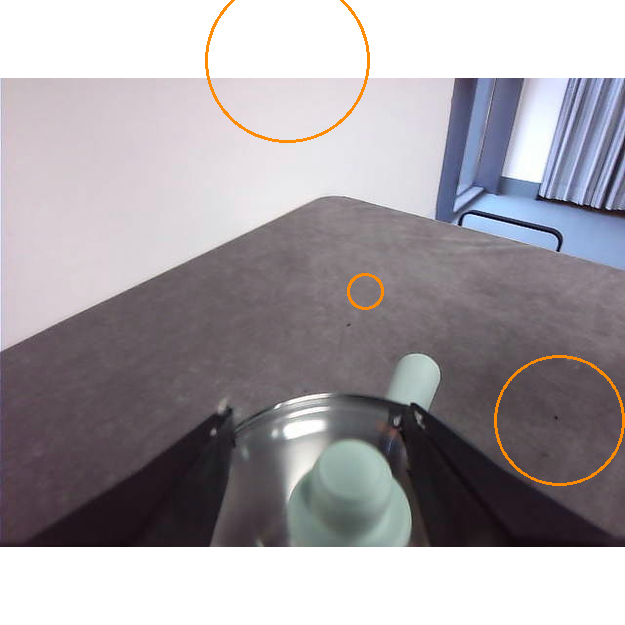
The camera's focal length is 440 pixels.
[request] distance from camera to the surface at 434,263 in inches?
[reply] Roughly 26.8 in
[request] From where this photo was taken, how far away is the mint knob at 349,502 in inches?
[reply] Roughly 6.3 in
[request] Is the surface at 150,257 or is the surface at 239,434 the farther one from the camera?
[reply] The surface at 150,257
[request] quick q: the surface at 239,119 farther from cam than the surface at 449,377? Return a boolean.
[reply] True
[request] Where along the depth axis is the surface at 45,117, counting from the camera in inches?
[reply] Roughly 18.3 in
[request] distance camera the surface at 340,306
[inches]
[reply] Roughly 23.1 in
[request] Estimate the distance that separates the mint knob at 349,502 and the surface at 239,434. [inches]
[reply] Roughly 3.3 in
